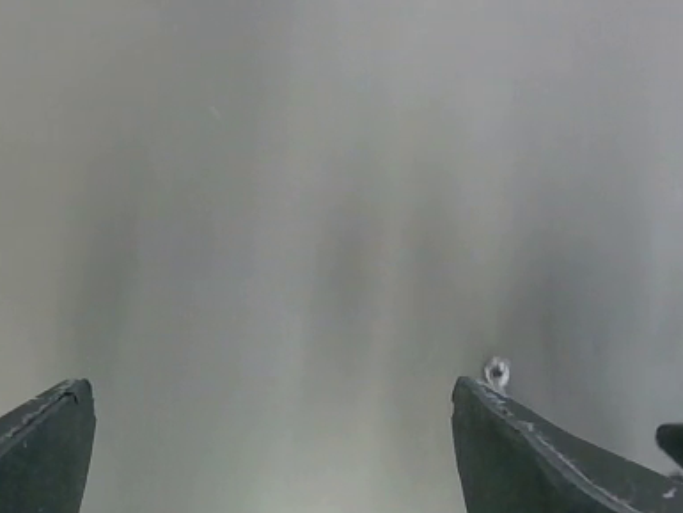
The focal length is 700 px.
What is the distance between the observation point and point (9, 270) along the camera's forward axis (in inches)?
12.44

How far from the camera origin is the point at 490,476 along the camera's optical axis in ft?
0.40

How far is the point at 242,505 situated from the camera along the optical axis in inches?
12.70

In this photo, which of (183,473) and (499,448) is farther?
(183,473)

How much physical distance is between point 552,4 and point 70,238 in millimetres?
281

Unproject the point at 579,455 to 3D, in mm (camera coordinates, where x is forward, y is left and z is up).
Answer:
(101, -34, -29)

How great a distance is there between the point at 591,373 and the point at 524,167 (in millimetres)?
112

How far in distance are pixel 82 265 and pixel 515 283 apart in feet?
0.71

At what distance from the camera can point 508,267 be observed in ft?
1.20

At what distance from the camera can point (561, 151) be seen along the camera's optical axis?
38.1cm

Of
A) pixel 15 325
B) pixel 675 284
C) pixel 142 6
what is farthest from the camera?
pixel 675 284

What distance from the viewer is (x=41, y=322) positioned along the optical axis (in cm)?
31.6

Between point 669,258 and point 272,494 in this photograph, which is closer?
point 272,494

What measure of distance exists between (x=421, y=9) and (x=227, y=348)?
0.664ft

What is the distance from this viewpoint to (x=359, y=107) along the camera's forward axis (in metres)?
0.36

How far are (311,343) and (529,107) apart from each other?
17.0cm

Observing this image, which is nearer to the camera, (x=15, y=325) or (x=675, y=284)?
(x=15, y=325)

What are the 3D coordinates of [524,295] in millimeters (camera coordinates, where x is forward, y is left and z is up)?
(366, -93, -21)

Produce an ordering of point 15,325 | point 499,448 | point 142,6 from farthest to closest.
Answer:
1. point 142,6
2. point 15,325
3. point 499,448

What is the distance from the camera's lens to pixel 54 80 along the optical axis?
0.33m

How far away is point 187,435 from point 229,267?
0.08 m

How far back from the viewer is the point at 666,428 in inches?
12.66

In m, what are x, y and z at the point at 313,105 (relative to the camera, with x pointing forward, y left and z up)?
(0.357, 0.015, 0.076)
